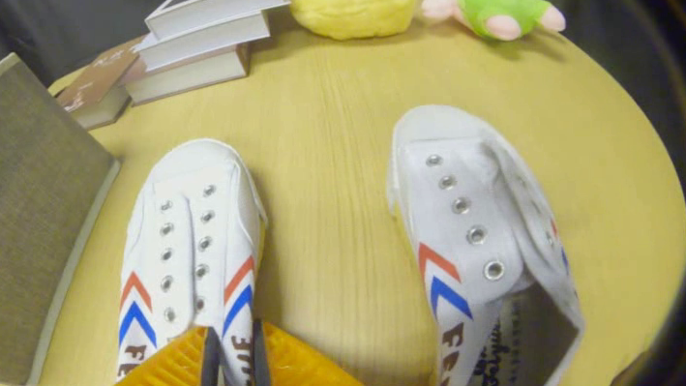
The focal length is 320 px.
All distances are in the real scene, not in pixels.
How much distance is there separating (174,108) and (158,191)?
8.18 inches

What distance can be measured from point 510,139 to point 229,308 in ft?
0.836

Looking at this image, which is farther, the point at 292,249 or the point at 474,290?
the point at 292,249

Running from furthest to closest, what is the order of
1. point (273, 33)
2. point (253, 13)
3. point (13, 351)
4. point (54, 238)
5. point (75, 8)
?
1. point (75, 8)
2. point (273, 33)
3. point (253, 13)
4. point (54, 238)
5. point (13, 351)

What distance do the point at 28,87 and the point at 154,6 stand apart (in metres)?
0.726

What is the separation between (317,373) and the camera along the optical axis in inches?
3.79

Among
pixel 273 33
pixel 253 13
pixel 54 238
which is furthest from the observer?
pixel 273 33

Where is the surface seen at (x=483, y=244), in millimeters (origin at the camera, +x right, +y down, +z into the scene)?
(65, 24, 132)

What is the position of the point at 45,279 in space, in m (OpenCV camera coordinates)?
(-0.235, 0.084, 0.165)

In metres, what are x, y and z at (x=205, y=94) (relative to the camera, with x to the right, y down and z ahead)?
(-0.158, -0.140, 0.341)

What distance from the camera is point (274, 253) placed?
202 mm

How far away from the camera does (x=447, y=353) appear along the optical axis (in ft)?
0.360

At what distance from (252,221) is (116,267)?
0.141m

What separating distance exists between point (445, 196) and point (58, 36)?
3.707 ft

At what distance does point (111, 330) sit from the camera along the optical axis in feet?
0.545

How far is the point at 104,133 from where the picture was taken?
0.317 m

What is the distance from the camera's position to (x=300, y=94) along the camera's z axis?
0.317m

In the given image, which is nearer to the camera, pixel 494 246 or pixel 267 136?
pixel 494 246

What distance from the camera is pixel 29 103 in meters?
0.153

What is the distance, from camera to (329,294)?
0.180 m

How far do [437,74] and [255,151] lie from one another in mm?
216

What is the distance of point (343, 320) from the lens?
0.169m

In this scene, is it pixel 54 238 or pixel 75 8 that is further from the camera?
pixel 75 8
